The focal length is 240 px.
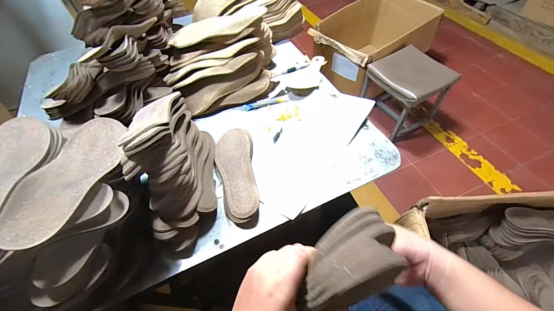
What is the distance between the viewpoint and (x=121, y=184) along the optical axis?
397mm

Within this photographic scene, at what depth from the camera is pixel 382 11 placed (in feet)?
4.684

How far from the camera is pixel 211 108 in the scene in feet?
2.224

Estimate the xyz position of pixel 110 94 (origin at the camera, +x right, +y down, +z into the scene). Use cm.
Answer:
(-36.8, -13.5, 53.8)

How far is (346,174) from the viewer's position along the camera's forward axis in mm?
550

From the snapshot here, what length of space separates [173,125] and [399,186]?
3.070 feet

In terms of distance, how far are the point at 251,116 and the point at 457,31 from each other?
1.833 m

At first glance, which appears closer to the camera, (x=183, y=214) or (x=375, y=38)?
(x=183, y=214)

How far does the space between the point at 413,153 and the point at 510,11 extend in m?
1.381

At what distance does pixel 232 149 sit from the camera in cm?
57.4

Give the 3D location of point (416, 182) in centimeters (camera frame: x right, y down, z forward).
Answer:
(59.1, 11.4, 103.5)

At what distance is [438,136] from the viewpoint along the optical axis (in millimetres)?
1175

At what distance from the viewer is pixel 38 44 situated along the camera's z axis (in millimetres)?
1280

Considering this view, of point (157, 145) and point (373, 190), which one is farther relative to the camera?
point (373, 190)

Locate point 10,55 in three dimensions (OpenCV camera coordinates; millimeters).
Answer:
(-1355, -507, 1238)

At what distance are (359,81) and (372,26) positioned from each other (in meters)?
0.592

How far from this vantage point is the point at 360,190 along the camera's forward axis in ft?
3.452

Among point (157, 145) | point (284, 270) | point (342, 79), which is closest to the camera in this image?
point (284, 270)

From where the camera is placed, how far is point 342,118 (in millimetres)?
641

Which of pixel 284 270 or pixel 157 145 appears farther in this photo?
pixel 157 145

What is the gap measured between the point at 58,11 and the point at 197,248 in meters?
1.514

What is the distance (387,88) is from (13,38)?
70.94 inches

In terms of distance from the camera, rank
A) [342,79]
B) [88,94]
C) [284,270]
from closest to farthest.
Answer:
[284,270]
[88,94]
[342,79]
